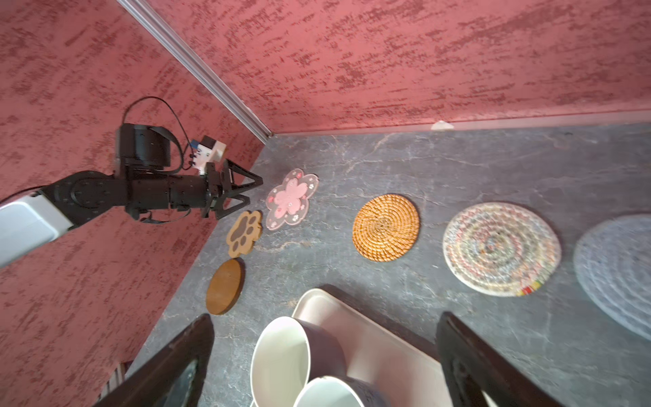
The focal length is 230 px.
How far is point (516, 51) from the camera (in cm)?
27.2
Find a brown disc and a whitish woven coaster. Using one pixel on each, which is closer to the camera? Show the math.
Brown disc: pixel (227, 283), depth ~ 49.6 cm
Whitish woven coaster: pixel (500, 245), depth ~ 26.0 cm
Comparison: 26.0 < 49.6
Closer: whitish woven coaster
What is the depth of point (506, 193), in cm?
28.7
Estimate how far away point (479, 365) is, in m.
0.07
